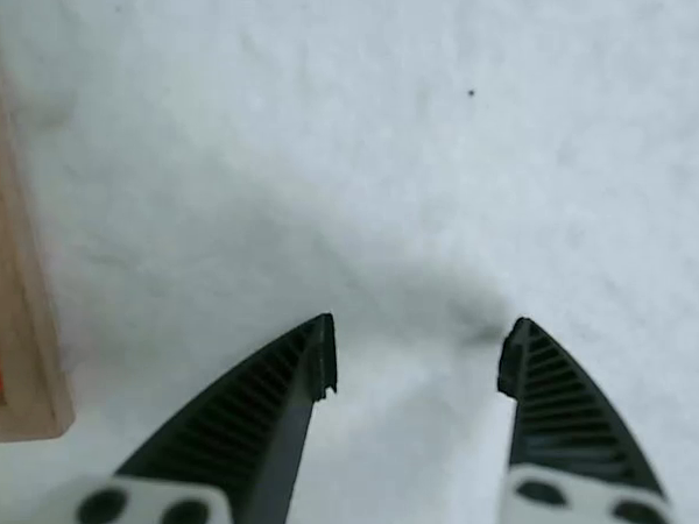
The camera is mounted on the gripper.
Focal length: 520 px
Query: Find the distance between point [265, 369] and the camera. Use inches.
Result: 4.2 inches
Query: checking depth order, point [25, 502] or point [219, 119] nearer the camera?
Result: point [219, 119]
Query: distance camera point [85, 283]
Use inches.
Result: 4.8 inches
